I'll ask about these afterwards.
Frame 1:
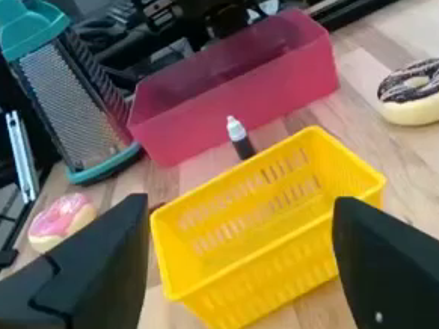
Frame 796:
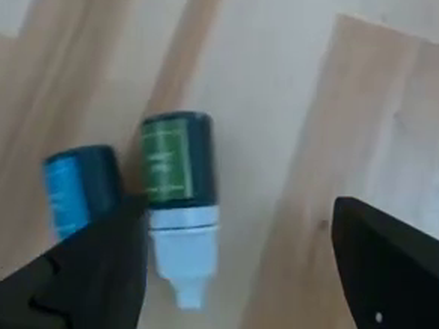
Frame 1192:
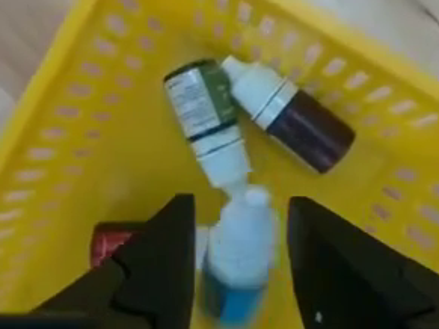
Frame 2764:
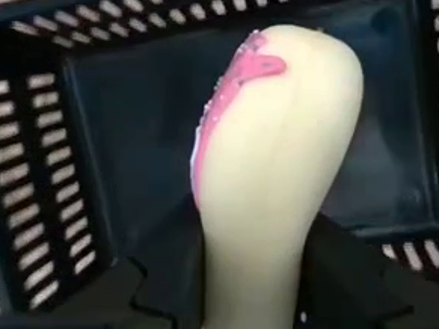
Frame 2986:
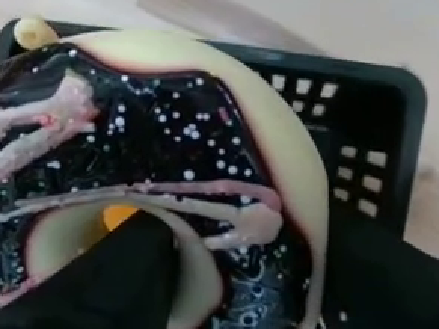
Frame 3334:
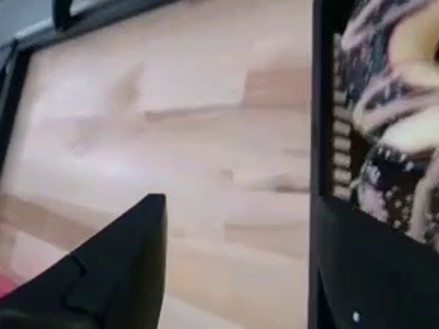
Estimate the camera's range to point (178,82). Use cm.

I'd say 38.1 cm.

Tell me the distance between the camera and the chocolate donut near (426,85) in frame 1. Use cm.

I'd estimate 42.9 cm.

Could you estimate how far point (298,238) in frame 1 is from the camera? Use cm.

29.9 cm, roughly.

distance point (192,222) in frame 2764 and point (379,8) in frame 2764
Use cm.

Best guess: 11.1 cm.

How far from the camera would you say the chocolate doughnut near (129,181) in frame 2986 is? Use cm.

Approximately 8.6 cm.

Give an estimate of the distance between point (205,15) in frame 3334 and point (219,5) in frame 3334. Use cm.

1.5 cm or so.

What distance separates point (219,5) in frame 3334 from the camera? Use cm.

Somewhere near 36.2 cm.

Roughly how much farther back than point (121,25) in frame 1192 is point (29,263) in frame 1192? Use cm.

3.9 cm farther.

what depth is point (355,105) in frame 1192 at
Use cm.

I'd estimate 14.7 cm.

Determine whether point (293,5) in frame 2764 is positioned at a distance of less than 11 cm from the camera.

no

